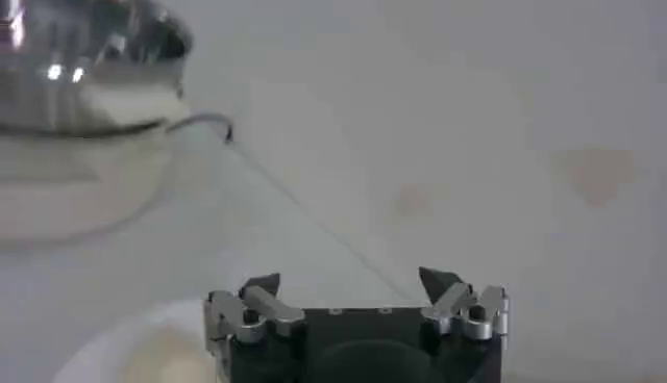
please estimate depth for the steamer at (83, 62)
The z-distance from the camera to the steamer at (83, 62) is 26.9 centimetres.
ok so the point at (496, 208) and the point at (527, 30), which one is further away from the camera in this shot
Out of the point at (496, 208) and the point at (527, 30), the one further from the camera is the point at (496, 208).
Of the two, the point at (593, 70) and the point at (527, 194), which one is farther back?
Between the point at (593, 70) and the point at (527, 194), the one lying at greater depth is the point at (527, 194).
